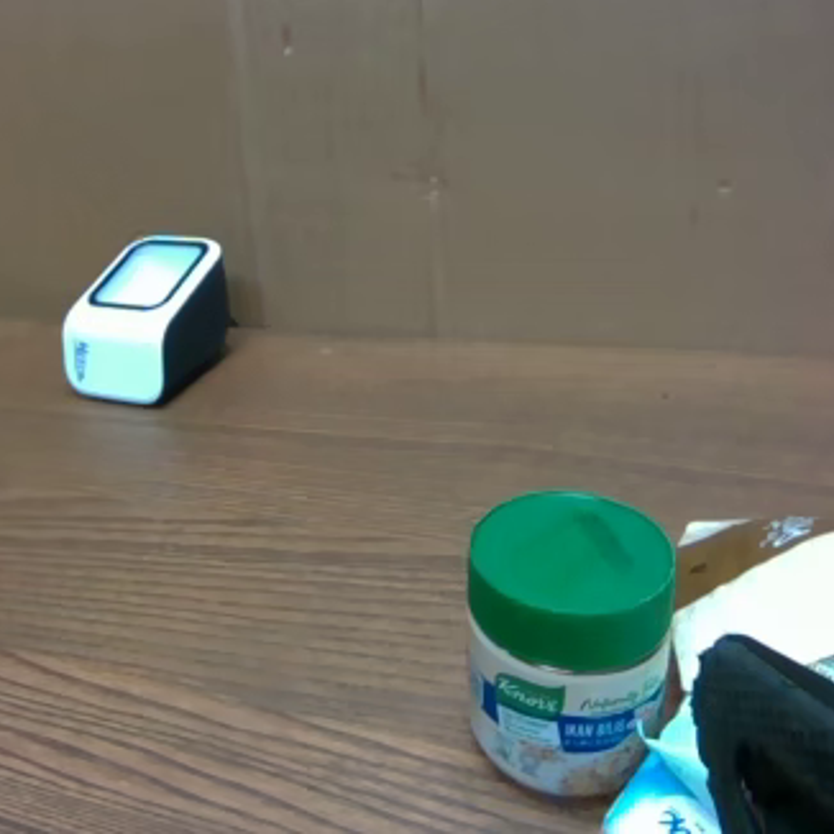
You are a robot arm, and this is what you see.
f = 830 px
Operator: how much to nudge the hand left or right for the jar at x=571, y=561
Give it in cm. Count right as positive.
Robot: 8.6
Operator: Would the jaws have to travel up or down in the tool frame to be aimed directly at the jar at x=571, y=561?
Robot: down
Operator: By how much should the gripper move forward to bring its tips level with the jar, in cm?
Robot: 14.4
